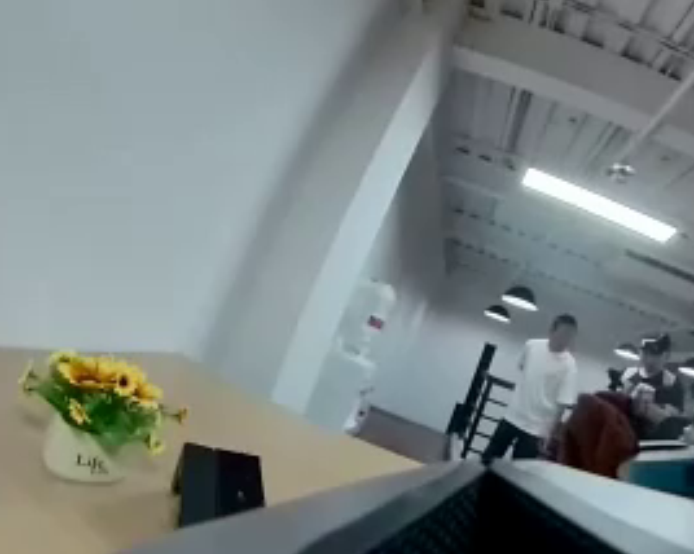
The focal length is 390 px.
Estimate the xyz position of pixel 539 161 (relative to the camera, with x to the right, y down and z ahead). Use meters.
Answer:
(1.710, -1.084, 3.179)

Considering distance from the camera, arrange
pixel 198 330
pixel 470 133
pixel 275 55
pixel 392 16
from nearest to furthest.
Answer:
pixel 275 55
pixel 198 330
pixel 392 16
pixel 470 133

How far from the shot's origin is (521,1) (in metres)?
1.75

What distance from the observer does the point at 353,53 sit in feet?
5.30

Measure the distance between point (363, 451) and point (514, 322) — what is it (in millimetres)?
3760

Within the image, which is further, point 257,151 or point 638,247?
point 638,247

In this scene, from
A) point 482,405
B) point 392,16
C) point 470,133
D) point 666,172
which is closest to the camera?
point 392,16

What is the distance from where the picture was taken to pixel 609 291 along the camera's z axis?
12.466 ft

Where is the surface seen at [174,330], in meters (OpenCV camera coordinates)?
(-0.568, 0.169, 1.305)

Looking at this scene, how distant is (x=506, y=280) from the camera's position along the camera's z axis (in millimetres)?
4391

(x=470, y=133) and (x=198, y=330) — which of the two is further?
(x=470, y=133)

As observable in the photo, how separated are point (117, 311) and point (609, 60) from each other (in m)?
2.48

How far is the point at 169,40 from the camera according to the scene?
2.794 feet

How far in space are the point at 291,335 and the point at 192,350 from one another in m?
0.37

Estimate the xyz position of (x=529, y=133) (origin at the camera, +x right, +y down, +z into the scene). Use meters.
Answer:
(1.445, -1.215, 2.856)

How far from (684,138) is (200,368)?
2533 mm

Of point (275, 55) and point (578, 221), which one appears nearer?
point (275, 55)

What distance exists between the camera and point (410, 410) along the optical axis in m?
4.40

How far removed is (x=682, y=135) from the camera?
1.54 metres

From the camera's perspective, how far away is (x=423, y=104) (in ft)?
6.40

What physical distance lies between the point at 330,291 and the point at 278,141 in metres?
0.68

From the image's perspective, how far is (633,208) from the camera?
2142mm

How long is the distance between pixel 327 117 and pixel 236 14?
0.72m
